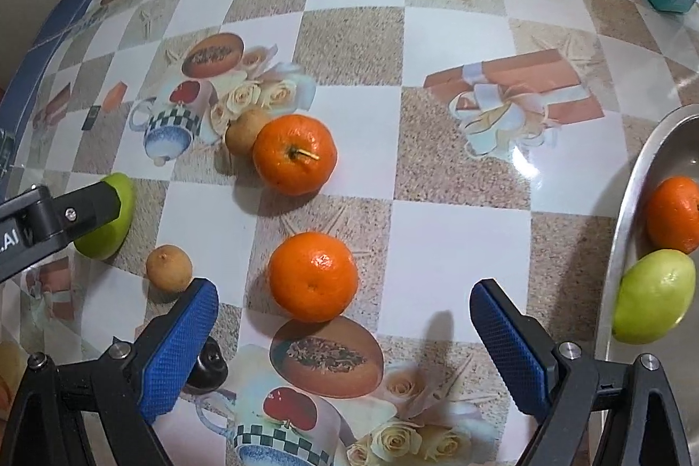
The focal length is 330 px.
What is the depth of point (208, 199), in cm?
17.3
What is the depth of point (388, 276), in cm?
14.2
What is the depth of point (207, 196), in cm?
17.3
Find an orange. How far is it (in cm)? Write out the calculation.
Pixel: (311, 273)
Edges: (281, 243), (345, 307)
Size in pixels = sqrt((345 - 281)^2 + (307 - 243)^2) = 91 px
Real size: about 3.5 cm
Depth = focal length * real size / size in pixels = 330 * 3.5 / 91 = 12.7 cm
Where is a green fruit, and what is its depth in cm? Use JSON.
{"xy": [98, 244], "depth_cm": 15.3}
